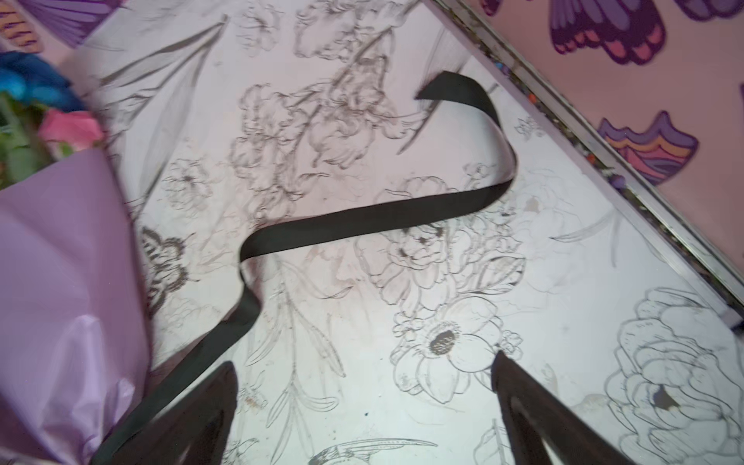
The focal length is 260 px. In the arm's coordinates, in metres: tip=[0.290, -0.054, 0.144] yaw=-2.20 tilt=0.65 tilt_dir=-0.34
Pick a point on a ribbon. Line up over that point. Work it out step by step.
Ribbon: pixel (362, 217)
Where the gripper would land: (395, 313)
Gap right in the picture ≈ -0.028 m
Gap up in the picture ≈ 0.079 m
Picture right, in the arm's axes = (cos(yaw), sin(yaw)) = (cos(-2.20), sin(-2.20)) = (-0.589, -0.808)
Picture up, in the arm's axes = (-sin(yaw), cos(yaw)) = (0.808, -0.589)
Move = gap right × picture right + gap up × picture up = -0.028 × (-0.589, -0.808) + 0.079 × (0.808, -0.589) = (0.080, -0.024) m
Goal = tip + move = (0.290, -0.054) + (0.080, -0.024) = (0.370, -0.078) m
Length of the move = √(0.080² + (-0.024)²) = 0.084 m
Already lined up (within 0.02 m)? 0.084 ≥ 0.02, so no
